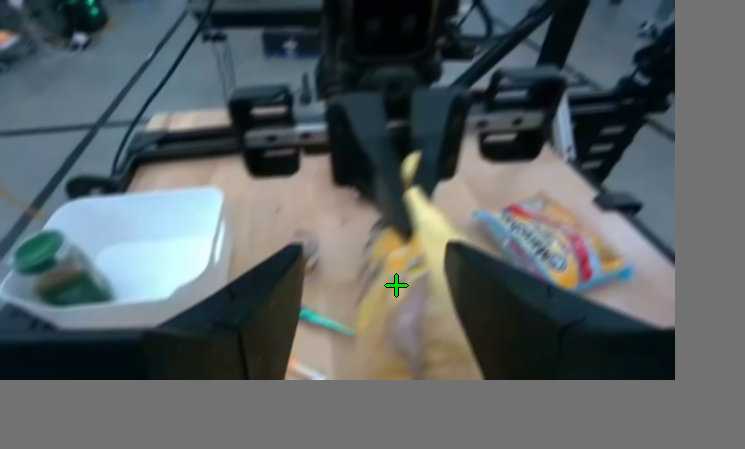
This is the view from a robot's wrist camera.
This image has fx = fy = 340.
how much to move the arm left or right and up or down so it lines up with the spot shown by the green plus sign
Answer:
right: 1.2 cm; down: 2.5 cm
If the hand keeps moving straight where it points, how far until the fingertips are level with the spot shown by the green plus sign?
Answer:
1.8 cm
